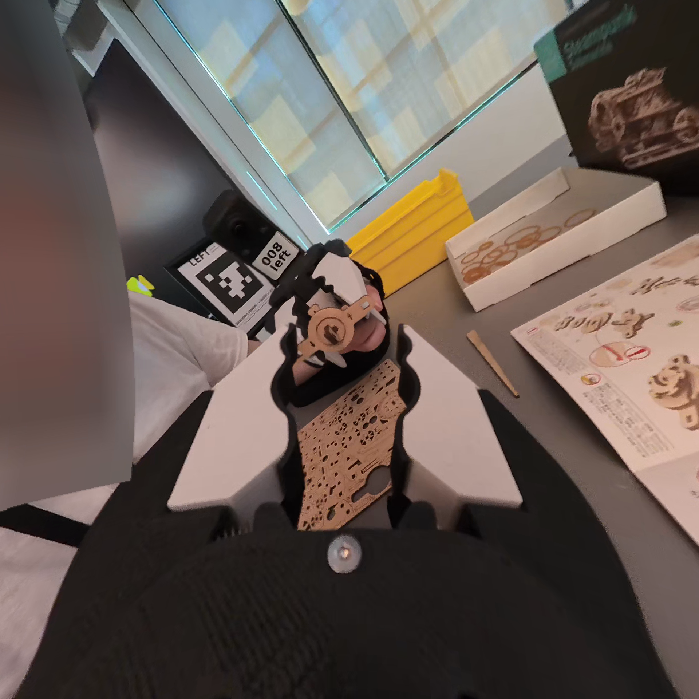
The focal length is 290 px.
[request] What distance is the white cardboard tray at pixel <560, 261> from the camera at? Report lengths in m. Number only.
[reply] 0.282
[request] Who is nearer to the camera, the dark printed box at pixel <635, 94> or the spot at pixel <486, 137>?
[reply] dark printed box at pixel <635, 94>
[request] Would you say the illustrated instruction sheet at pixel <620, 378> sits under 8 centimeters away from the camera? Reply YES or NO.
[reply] NO
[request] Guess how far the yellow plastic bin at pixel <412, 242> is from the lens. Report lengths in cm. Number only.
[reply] 47.9
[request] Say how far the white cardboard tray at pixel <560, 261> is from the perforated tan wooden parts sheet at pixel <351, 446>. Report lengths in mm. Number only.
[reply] 270
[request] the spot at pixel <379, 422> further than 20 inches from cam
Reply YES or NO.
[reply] NO
